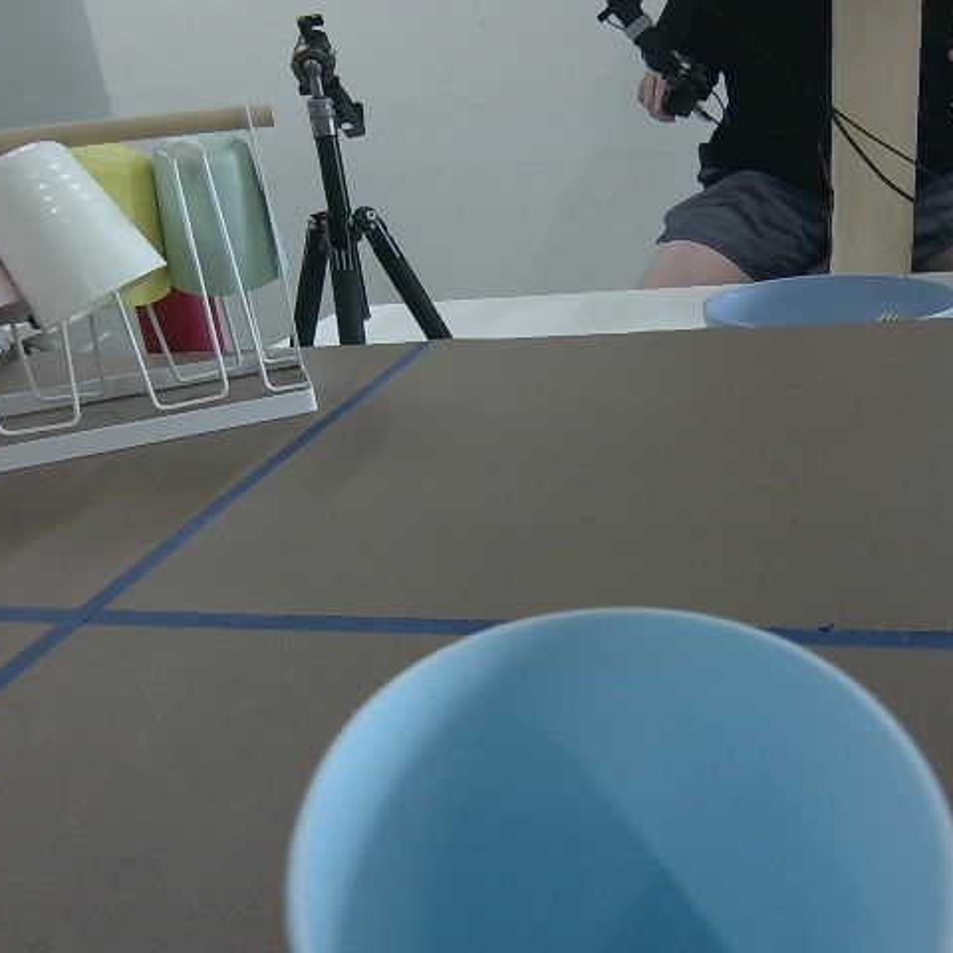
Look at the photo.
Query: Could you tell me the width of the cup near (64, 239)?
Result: 2.5 inches
